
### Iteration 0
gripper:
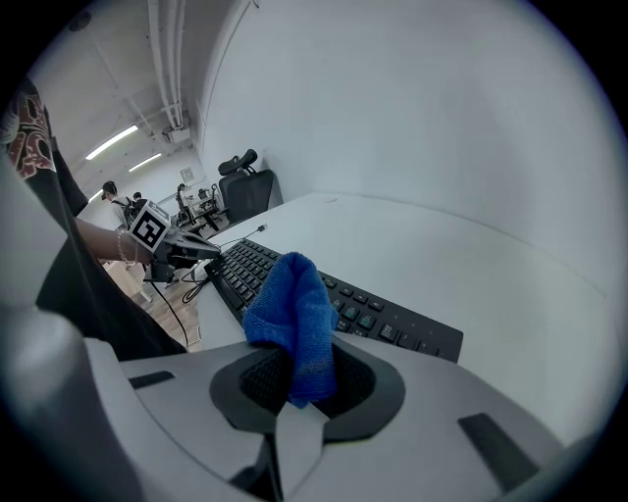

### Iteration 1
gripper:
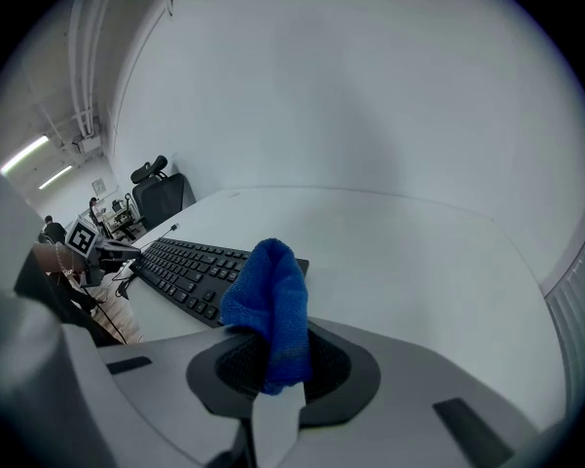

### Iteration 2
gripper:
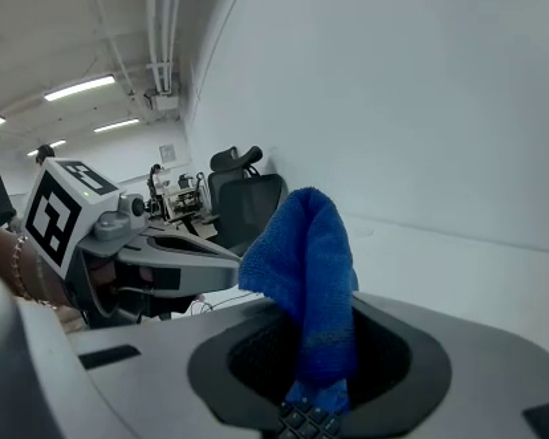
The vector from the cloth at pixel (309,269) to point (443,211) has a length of 47 cm.
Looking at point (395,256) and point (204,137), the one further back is point (204,137).
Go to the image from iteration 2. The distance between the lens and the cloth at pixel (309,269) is 10 cm.
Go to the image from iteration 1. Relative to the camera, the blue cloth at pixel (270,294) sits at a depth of 10 cm.
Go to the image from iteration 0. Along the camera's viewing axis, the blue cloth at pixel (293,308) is 10 cm out.
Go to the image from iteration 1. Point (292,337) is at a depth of 8 cm.
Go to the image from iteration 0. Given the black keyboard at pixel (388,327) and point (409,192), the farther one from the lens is point (409,192).
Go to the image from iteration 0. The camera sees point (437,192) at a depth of 32 cm.
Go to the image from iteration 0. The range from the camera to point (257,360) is 6 cm.
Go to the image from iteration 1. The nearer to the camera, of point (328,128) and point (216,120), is point (328,128).
